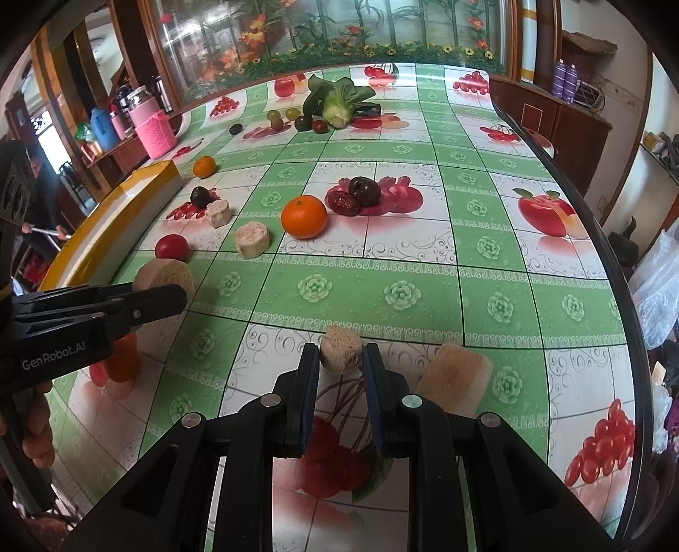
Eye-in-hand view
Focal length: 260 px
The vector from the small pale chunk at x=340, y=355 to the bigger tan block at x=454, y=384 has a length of 5.3 centimeters.
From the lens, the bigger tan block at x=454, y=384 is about 9.8 centimeters away.
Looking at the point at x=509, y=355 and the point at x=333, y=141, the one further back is the point at x=333, y=141.
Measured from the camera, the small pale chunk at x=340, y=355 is 11.7 centimeters away.
